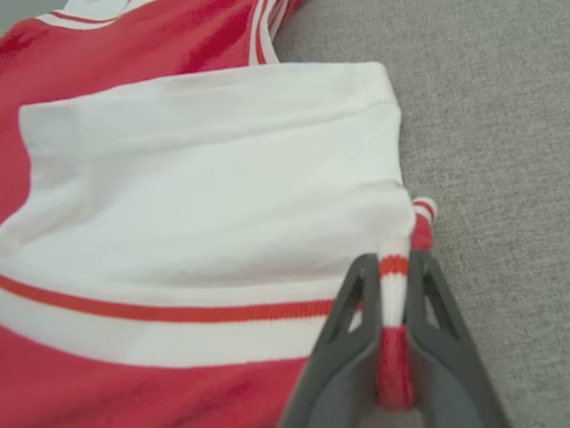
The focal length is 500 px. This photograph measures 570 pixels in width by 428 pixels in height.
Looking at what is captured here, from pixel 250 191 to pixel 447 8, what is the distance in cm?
12.7

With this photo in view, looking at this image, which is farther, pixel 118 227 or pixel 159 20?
pixel 159 20

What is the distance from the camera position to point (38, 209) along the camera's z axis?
171 millimetres

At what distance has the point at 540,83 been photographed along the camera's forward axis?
163mm

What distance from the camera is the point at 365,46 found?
20.8 centimetres

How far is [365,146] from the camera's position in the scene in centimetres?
15.4

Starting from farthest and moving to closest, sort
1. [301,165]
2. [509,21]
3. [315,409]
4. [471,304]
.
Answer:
1. [509,21]
2. [301,165]
3. [471,304]
4. [315,409]

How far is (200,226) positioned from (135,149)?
0.142ft

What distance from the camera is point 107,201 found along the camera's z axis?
0.17 m

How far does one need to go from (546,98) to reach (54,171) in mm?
164

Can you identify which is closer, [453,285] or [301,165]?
[453,285]

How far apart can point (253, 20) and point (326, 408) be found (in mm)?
182

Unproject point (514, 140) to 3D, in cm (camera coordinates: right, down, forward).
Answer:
(7.3, -2.4, 15.1)

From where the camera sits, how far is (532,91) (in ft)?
0.53

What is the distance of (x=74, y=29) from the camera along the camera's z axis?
28.4 centimetres

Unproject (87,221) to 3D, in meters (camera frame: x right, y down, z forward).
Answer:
(-0.061, 0.003, 0.168)

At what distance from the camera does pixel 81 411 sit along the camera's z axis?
0.13m

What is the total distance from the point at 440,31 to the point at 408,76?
0.101 feet

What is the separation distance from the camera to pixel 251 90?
17.2 cm

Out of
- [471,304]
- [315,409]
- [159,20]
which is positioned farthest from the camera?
[159,20]

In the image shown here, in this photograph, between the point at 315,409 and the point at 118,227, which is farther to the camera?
the point at 118,227

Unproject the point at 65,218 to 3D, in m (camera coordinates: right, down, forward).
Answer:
(-0.068, 0.002, 0.169)

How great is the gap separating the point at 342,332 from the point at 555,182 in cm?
9.5
